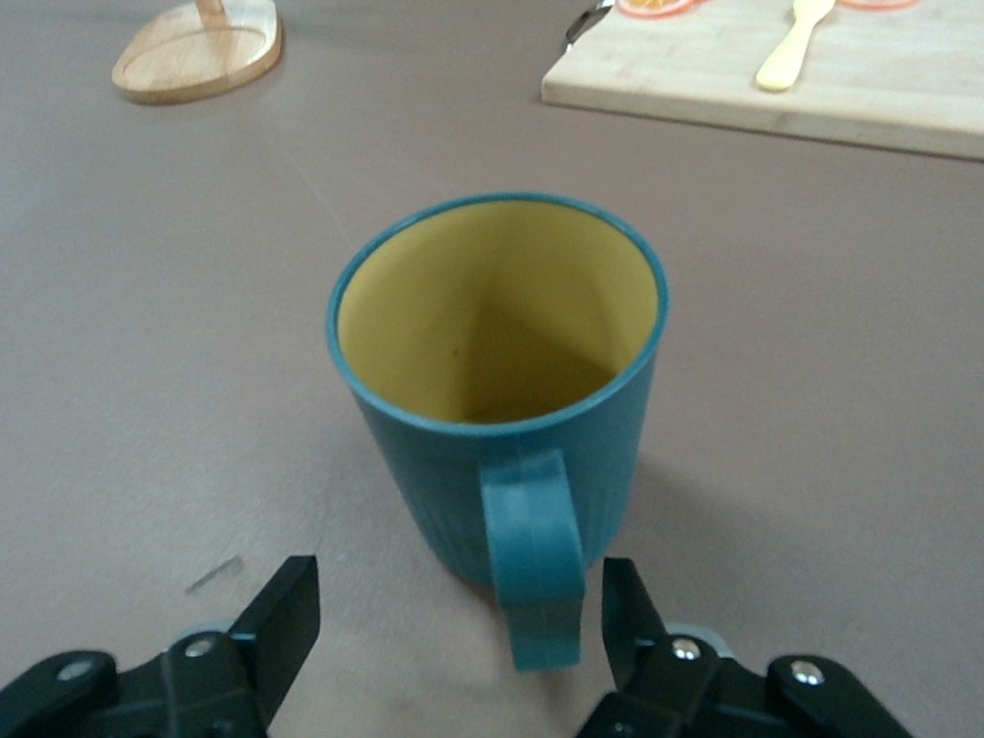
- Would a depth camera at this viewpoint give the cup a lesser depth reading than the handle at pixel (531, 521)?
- No.
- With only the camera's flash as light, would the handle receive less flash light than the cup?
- No.
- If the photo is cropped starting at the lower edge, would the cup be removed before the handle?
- No.
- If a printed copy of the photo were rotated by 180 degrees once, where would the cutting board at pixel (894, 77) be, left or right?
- Left.
